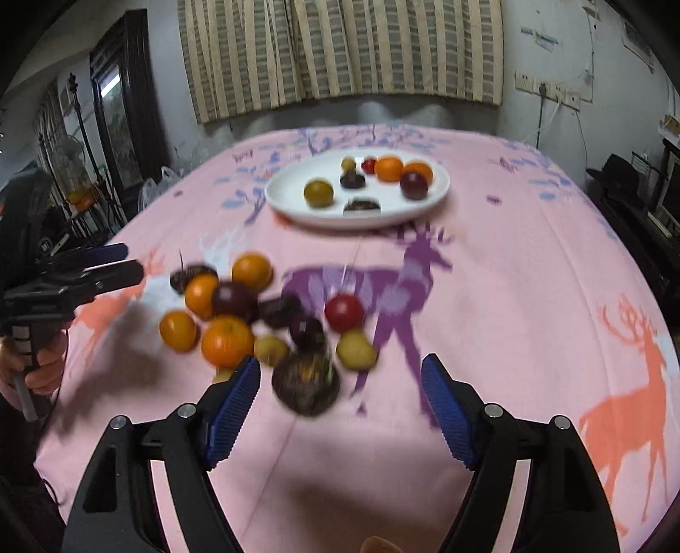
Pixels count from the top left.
* **distance between the dark round fruit at column 305, row 385 and the point at column 389, row 494 (cm):** 8.4
* **distance between the point at column 211, row 124 and the red tomato at column 344, row 313 (cm):** 148.9
* **distance between the point at column 483, row 412 and the point at column 411, row 421 (cm):** 8.8
* **distance between the point at column 519, row 397 and the point at column 535, row 189 (cm):** 36.8
* **farther one between the red tomato at column 344, row 313 and the point at column 535, row 189:** point at column 535, row 189
* **more remote of the point at column 211, row 124 and the point at column 519, row 397:** point at column 211, row 124
